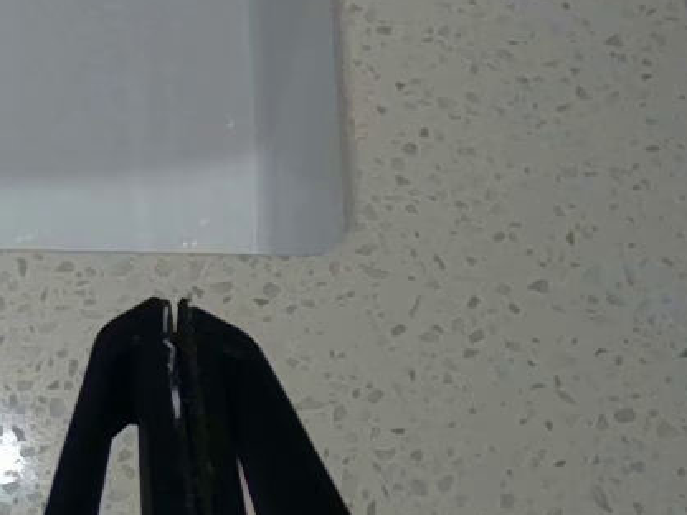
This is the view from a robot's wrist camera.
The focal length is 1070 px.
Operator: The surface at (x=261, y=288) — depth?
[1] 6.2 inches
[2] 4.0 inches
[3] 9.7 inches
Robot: 3
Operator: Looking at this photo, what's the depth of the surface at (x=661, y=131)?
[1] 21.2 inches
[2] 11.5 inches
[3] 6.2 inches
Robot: 2
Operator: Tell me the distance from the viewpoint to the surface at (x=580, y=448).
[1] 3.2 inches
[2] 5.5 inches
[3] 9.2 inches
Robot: 3
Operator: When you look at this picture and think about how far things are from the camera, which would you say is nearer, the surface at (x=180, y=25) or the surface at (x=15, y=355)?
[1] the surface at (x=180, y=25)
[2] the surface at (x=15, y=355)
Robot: 2
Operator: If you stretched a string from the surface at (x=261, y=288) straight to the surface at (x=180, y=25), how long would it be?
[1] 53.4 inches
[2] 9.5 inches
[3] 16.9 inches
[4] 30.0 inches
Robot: 2
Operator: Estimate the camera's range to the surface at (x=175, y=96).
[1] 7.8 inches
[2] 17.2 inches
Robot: 2
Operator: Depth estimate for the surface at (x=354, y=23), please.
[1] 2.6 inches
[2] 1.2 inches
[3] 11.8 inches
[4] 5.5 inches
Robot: 3
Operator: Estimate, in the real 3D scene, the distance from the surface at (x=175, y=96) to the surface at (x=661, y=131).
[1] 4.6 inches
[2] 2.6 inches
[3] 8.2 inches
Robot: 3
